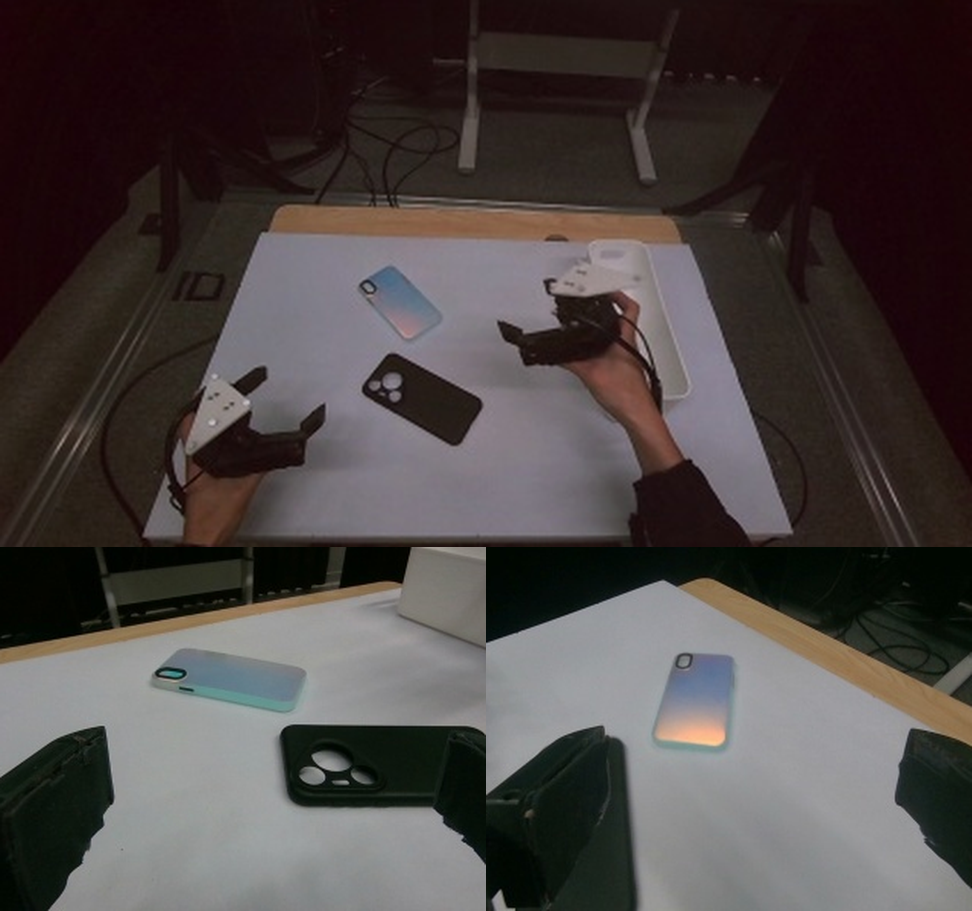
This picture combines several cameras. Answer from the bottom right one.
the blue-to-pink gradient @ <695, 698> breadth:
8 cm
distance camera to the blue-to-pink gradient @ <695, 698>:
37 cm
